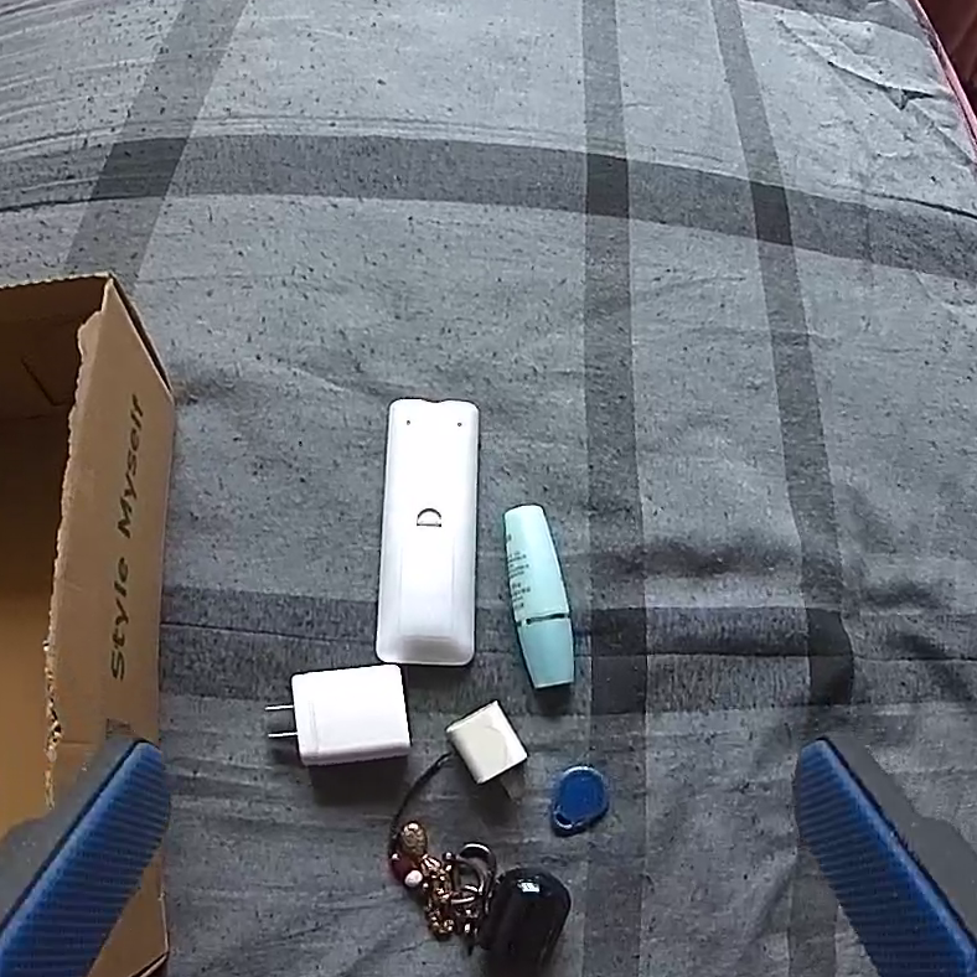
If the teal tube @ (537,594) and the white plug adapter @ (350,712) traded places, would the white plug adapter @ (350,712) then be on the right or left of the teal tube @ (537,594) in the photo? right
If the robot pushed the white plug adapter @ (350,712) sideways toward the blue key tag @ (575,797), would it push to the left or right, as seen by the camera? right
